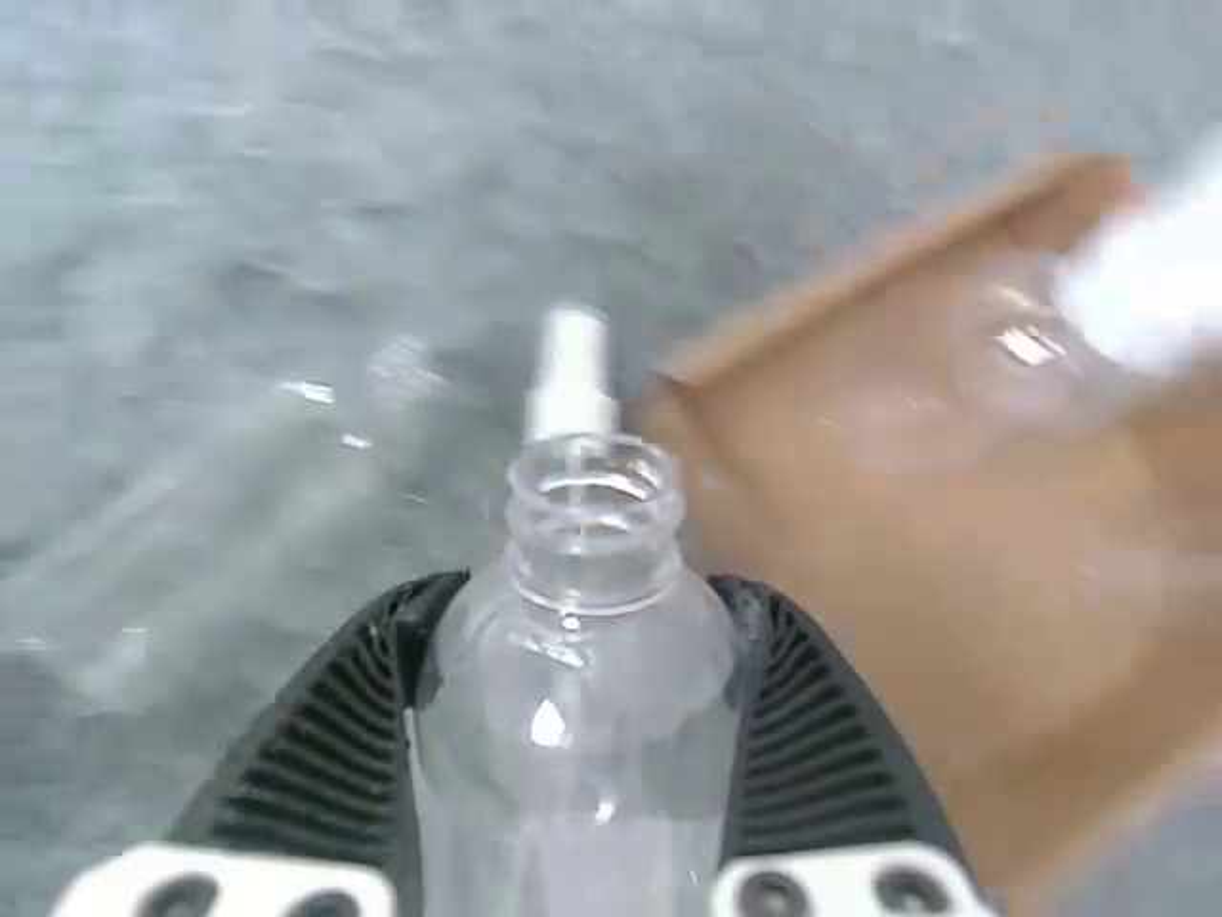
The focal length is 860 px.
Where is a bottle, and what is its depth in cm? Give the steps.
Location: (579, 705)
Opposite edges: (422, 674), (736, 674)
Size in the image = 736 − 422 = 314 px
Actual size ≈ 4.1 cm
Distance from the camera = focal length × actual size ÷ size in the image = 860 × 4.1 ÷ 314 = 11.2 cm
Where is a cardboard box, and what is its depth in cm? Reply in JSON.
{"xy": [1003, 600], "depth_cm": 27.5}
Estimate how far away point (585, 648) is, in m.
0.11
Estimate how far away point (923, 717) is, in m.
0.26
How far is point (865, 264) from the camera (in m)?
0.23
